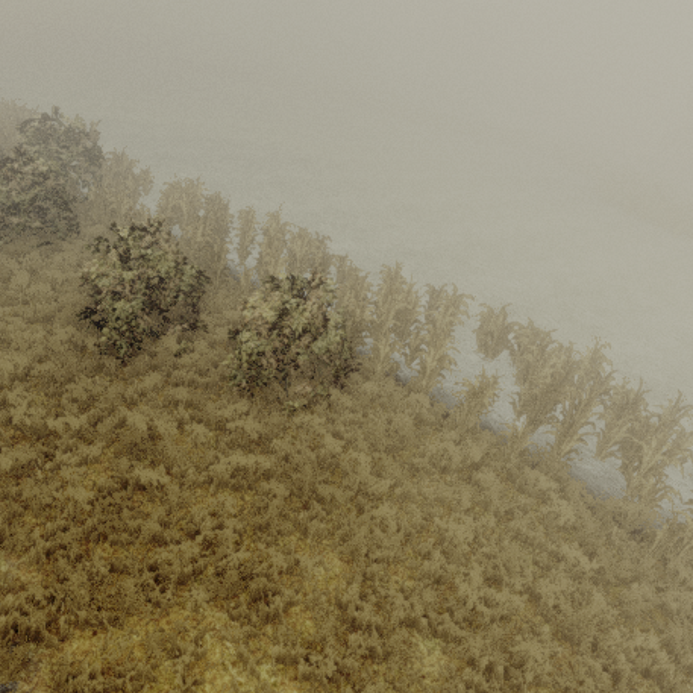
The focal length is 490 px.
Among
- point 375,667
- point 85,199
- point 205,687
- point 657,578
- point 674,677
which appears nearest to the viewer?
point 205,687

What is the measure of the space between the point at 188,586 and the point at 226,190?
68.0 feet

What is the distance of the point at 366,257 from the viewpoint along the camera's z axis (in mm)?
20210

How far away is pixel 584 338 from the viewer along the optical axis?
18.1 metres

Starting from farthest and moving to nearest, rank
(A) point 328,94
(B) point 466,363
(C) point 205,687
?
(A) point 328,94 > (B) point 466,363 > (C) point 205,687

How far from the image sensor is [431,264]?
2110 cm

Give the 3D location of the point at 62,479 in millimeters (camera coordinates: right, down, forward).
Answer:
(-4839, 2246, 8072)

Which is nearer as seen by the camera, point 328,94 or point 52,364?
point 52,364

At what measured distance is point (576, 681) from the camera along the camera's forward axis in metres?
7.68

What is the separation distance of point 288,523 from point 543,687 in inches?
160

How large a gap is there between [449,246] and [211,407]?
17.2 m

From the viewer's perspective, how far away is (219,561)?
741 centimetres

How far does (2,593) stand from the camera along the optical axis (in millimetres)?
6305

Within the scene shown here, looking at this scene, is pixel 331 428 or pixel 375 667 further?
pixel 331 428

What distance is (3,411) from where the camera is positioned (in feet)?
28.0

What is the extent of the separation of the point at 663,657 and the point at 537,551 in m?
2.04

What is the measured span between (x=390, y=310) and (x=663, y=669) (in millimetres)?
8362

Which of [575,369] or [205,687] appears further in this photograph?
[575,369]

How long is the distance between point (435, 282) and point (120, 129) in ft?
82.4

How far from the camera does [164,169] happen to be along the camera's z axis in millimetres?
24894

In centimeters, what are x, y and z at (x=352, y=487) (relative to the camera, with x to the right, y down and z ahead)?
(6, 253, 925)
